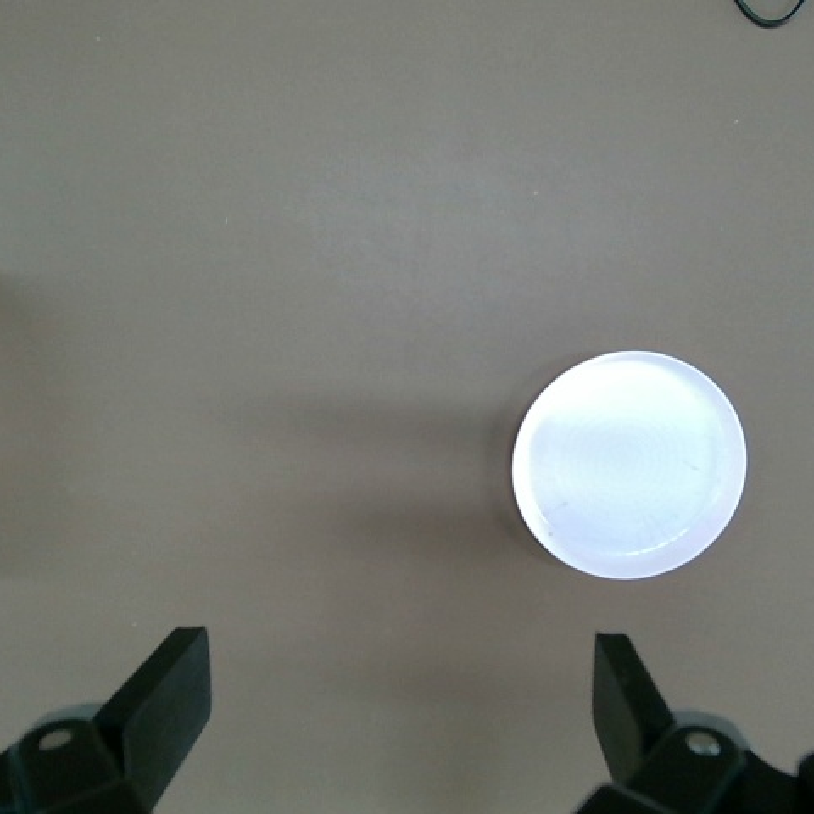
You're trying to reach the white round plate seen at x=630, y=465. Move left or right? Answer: Easy: right.
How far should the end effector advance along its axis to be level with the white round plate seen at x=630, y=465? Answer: About 362 mm along the axis.
